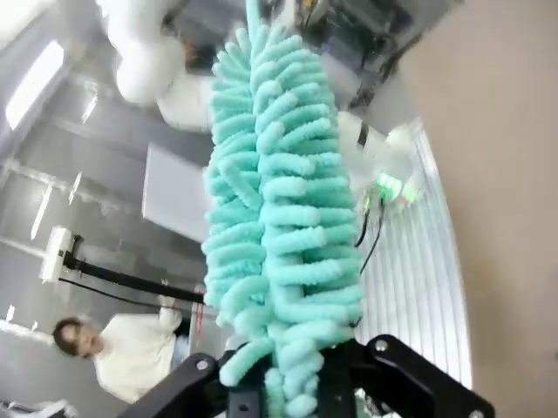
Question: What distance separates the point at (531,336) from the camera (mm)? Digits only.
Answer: 306

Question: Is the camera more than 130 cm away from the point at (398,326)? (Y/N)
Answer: N

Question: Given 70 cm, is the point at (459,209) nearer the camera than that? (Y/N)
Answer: Y

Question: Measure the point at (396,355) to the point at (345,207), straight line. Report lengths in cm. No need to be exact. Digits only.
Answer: 6

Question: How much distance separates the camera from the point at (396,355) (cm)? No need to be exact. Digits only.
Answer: 11

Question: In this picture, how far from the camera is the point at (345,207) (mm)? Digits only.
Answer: 126

